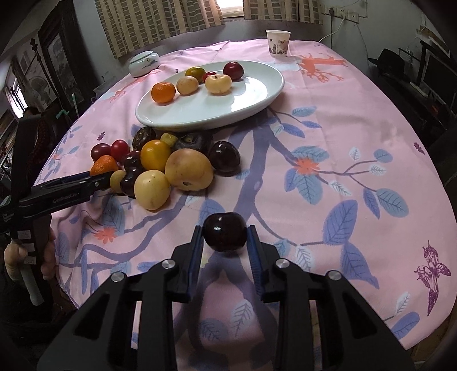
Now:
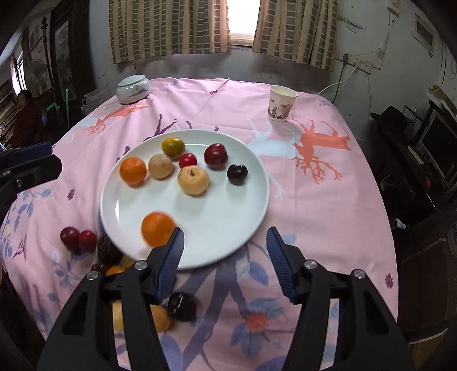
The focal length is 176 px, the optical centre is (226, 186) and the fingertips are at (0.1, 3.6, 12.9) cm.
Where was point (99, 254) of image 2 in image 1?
[135, 147]
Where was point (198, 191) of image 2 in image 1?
[224, 88]
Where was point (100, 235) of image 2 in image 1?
[135, 135]
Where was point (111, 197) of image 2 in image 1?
[145, 113]
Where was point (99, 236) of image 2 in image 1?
[134, 136]
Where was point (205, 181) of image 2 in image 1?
[228, 80]
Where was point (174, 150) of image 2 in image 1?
[196, 75]
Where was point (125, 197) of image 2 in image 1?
[158, 112]
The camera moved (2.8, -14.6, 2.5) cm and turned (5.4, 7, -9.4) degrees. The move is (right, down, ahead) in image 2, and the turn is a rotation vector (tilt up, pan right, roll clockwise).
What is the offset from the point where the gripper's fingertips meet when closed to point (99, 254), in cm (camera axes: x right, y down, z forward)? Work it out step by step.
Match in image 1: (135, 147)
Lens distortion: too large to triangulate
Estimated depth ≈ 17.5 cm
Right of the camera ≈ -16.8 cm
Down from the camera ≈ 9.0 cm
From the fingertips = (right, down, depth) − fingertips = (-16.8, 9.0, 17.5) − (0.1, 3.6, 12.9) = (-16.9, 5.4, 4.6) cm
Between the fingers? no
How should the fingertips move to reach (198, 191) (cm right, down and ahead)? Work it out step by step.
Match in image 1: (224, 88)
Lens distortion: too large to triangulate
Estimated depth ≈ 24.7 cm
Right of the camera = (x − centre x) × depth ÷ focal length = (198 − 226) × 24.7 ÷ 176 = -3.9 cm
Down from the camera = (y − centre y) × depth ÷ focal length = (191 − 186) × 24.7 ÷ 176 = 0.7 cm
From the fingertips = (right, down, depth) − fingertips = (-3.9, 0.7, 24.7) − (0.1, 3.6, 12.9) = (-4.0, -2.9, 11.8) cm
Between the fingers? no
